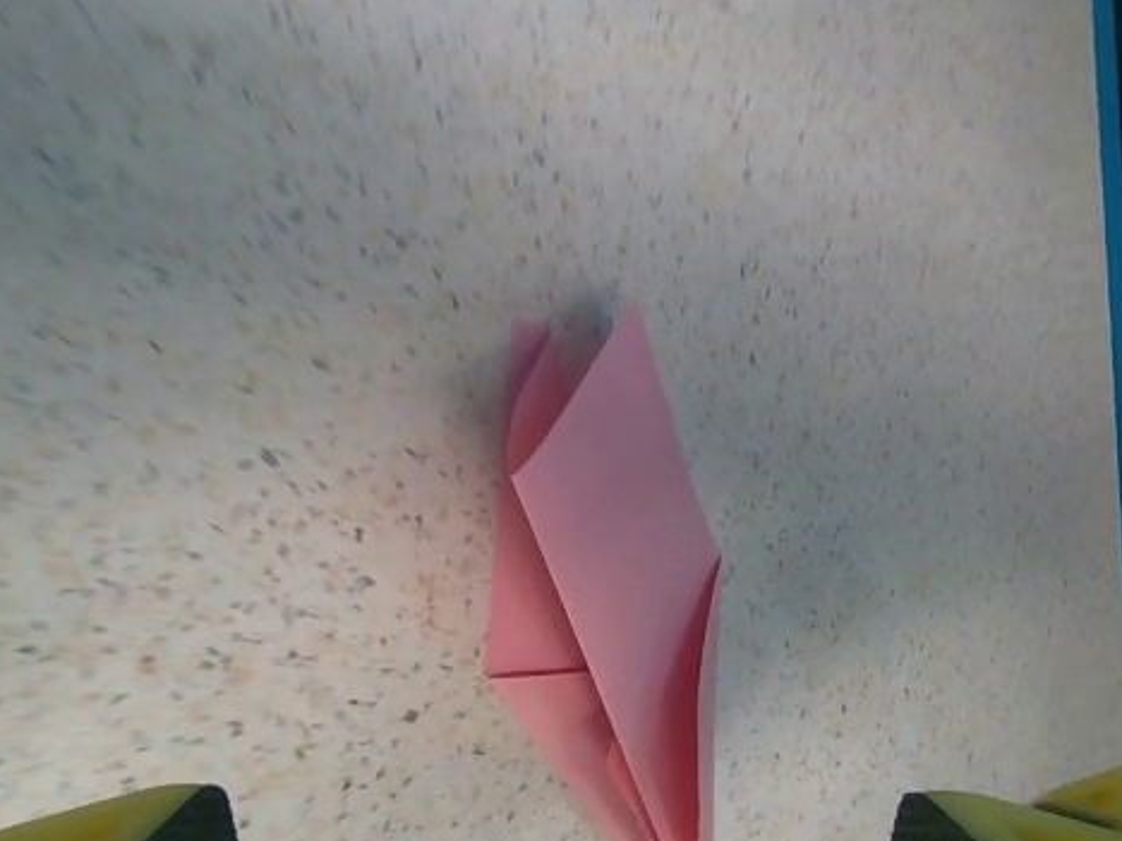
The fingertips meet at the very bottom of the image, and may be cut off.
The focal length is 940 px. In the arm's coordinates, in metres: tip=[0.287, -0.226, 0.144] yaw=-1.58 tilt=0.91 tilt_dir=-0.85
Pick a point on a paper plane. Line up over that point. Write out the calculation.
Paper plane: pixel (610, 614)
Spot straight below the gripper: (114, 699)
Offset right in the image ≈ 0.140 m
Offset up in the image ≈ 0.013 m
Image right, in the arm's axes = (cos(yaw), sin(yaw)) = (cos(-1.58), sin(-1.58)) = (-0.009, -1.000)
Image up, in the arm's axes = (-sin(yaw), cos(yaw)) = (1.000, -0.009)
Move = offset right × image right + offset up × image up = 0.140 × (-0.009, -1.000) + 0.013 × (1.000, -0.009) = (0.012, -0.140) m
Target = tip + move = (0.287, -0.226) + (0.012, -0.140) = (0.299, -0.366) m
Distance to move = √(0.012² + (-0.140)²) = 0.141 m
Already lined up (within 0.02 m)? 0.141 ≥ 0.02, so no
